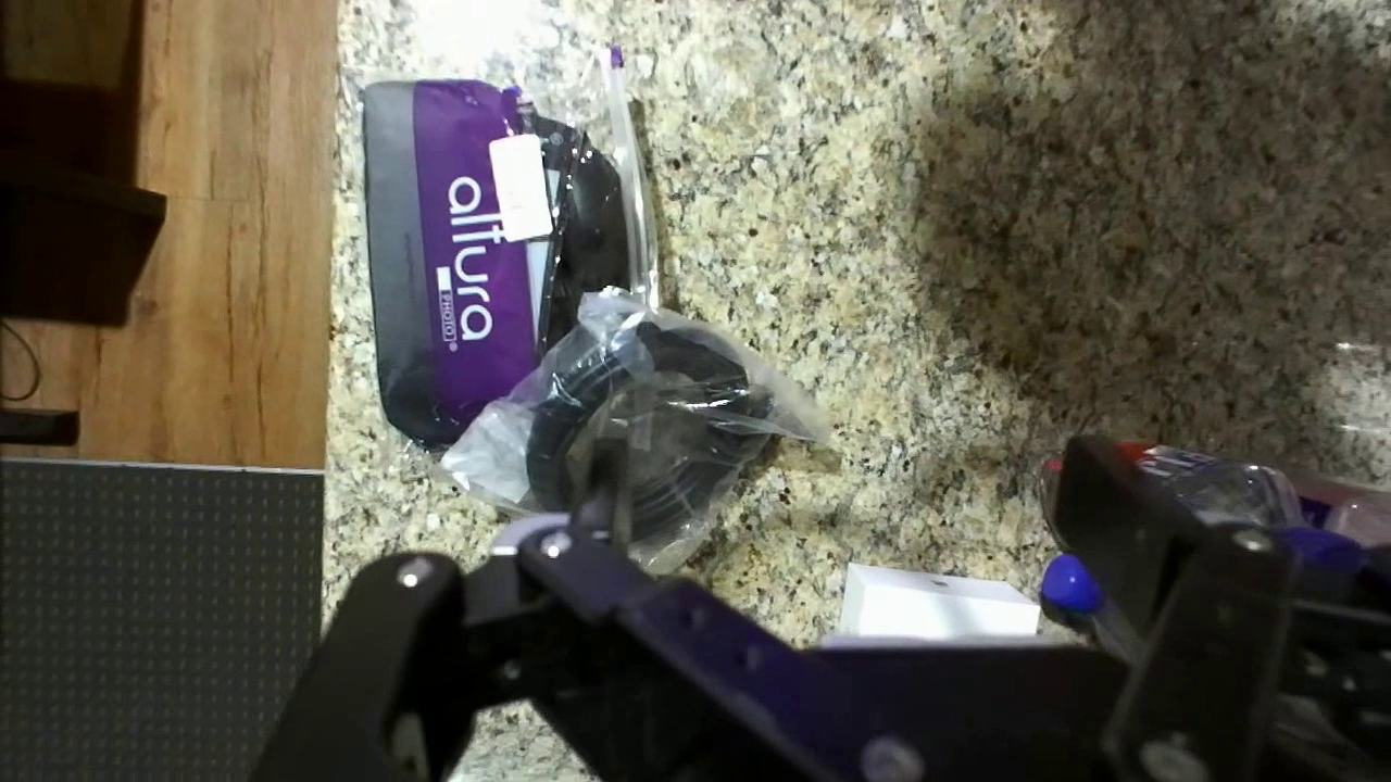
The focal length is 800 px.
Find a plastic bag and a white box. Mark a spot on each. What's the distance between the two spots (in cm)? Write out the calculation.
Plastic bag: at (509, 210), depth ≈ 40.0 cm
White box: at (905, 604), depth ≈ 44.3 cm
Gap in the image plane ≈ 29.7 cm
Depth gap = 44.3 - 40.0 = 4.3 cm
Total distance = sqrt(gap in the image plane^2 + depth gap^2) = sqrt(29.7^2 + 4.3^2) = 30.0 cm
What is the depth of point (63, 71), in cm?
126.0
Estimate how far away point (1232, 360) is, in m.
0.49
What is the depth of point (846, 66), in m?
0.46
